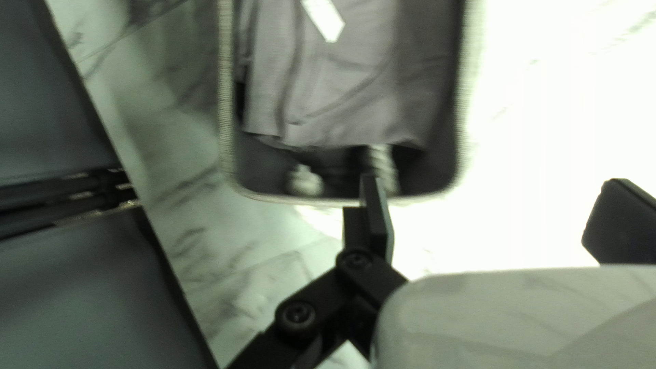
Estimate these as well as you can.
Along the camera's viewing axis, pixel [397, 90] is 37.1 cm out.
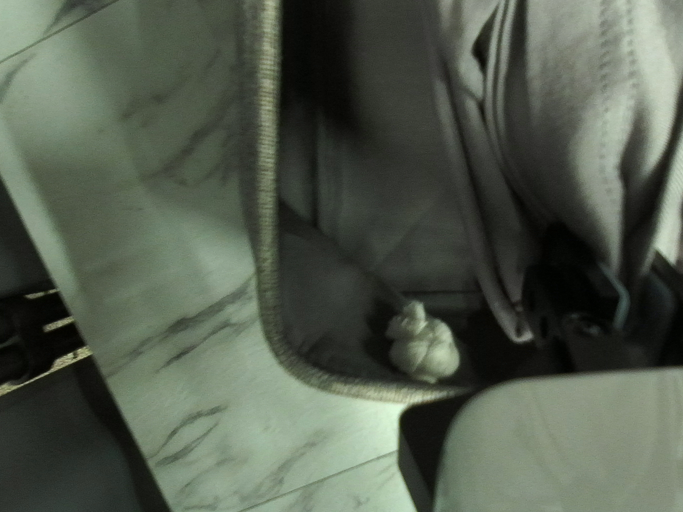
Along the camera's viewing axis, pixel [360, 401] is 31.5 cm out.
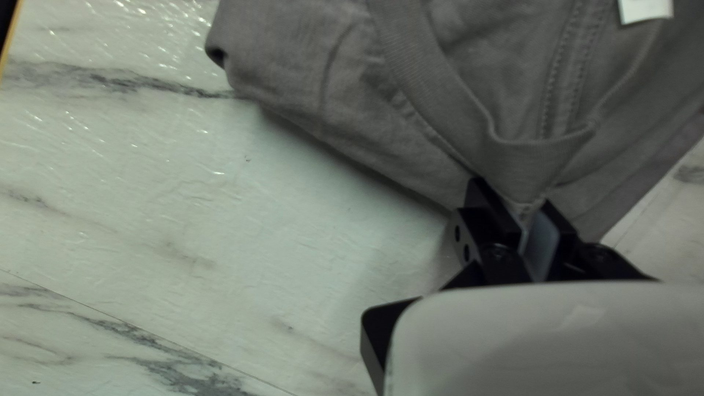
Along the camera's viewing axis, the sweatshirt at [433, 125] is 15.5 cm out.
